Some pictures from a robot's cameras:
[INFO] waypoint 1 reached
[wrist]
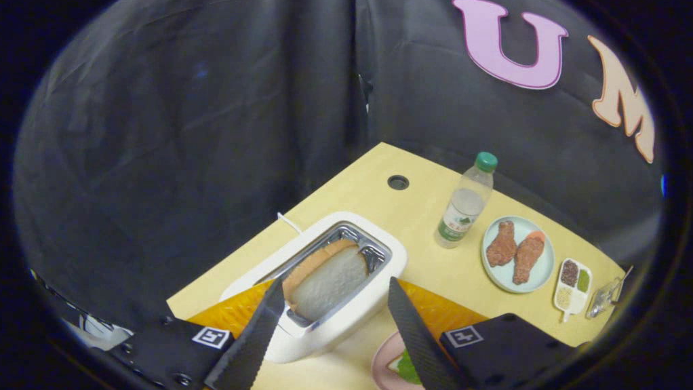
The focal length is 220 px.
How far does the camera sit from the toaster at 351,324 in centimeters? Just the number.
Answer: 17.4
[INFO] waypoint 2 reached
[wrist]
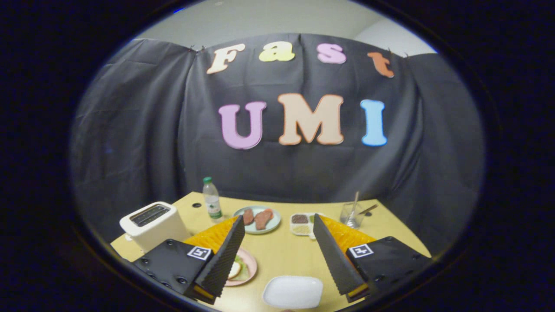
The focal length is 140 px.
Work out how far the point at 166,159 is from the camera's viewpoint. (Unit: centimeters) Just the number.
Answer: 68.3
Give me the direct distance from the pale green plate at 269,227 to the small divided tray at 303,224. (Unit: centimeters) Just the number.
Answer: 13.3
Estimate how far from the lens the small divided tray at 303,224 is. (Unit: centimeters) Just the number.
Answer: 50.5
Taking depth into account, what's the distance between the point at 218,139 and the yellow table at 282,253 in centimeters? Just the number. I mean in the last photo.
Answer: 70.1
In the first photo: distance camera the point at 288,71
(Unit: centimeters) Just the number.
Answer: 46.3
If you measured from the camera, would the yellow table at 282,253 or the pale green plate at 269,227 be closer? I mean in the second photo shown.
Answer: yellow table
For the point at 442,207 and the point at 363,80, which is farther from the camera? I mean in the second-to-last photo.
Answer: point at 363,80
